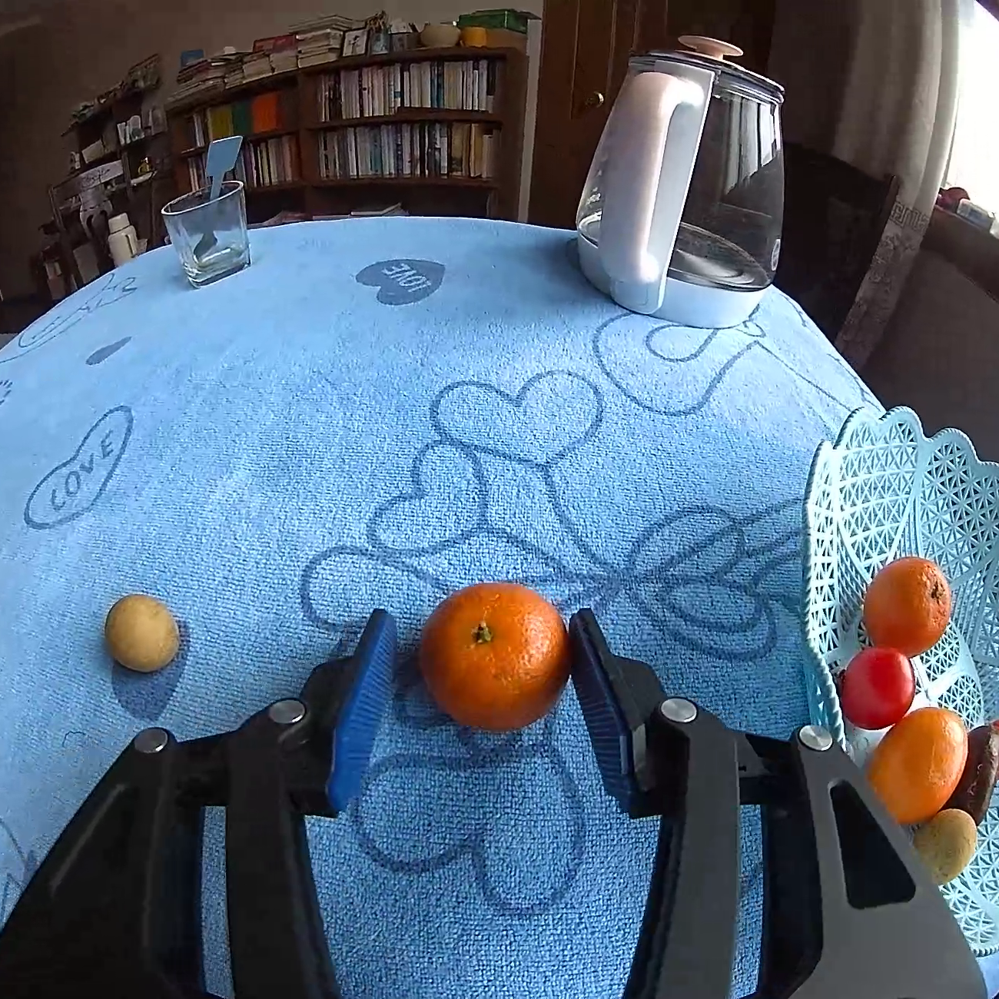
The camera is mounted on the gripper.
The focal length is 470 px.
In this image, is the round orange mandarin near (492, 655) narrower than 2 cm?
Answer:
no
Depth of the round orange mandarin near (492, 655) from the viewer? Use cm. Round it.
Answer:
10 cm
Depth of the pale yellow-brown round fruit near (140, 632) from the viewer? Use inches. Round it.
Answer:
4 in
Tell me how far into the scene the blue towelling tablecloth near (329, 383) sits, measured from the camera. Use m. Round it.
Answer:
0.21 m
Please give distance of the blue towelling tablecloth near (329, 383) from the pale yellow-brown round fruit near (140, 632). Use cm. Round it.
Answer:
14 cm
